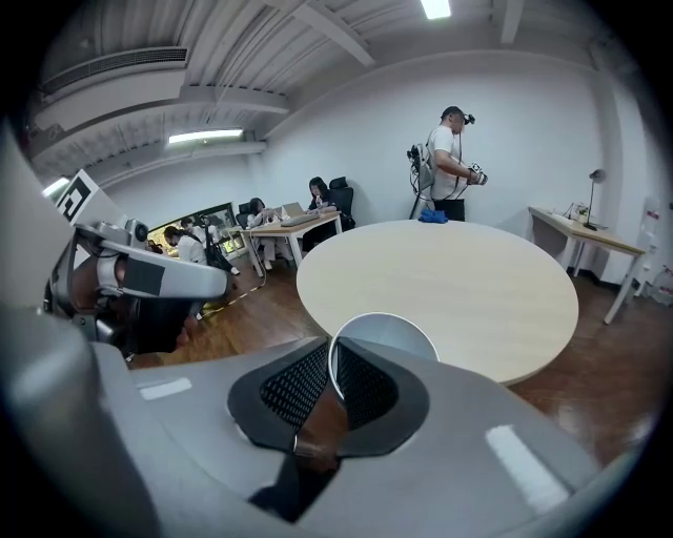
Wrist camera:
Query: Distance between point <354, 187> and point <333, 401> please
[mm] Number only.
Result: 2397
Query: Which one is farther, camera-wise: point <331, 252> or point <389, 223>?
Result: point <389, 223>
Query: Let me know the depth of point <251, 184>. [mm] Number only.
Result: 3508
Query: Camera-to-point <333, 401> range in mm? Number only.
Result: 684
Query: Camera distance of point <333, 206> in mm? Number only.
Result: 1828
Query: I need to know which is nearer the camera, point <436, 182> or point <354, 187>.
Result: point <436, 182>
